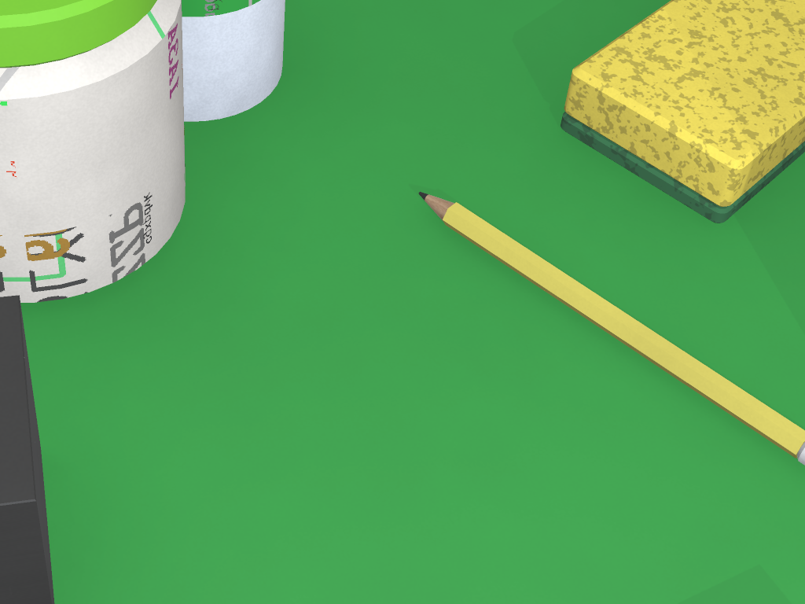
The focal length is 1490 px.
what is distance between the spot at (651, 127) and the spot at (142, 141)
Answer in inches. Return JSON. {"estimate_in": 6.3}
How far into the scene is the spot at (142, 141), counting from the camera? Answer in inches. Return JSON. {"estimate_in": 15.1}
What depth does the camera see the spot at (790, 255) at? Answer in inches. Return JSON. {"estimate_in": 17.7}
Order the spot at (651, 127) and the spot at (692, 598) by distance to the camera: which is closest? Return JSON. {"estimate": "spot at (692, 598)"}
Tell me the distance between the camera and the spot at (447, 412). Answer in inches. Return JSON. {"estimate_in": 15.6}
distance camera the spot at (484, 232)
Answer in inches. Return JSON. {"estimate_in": 17.1}
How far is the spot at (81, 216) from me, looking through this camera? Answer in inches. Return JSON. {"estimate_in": 15.2}
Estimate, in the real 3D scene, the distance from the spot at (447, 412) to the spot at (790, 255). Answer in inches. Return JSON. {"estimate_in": 5.0}
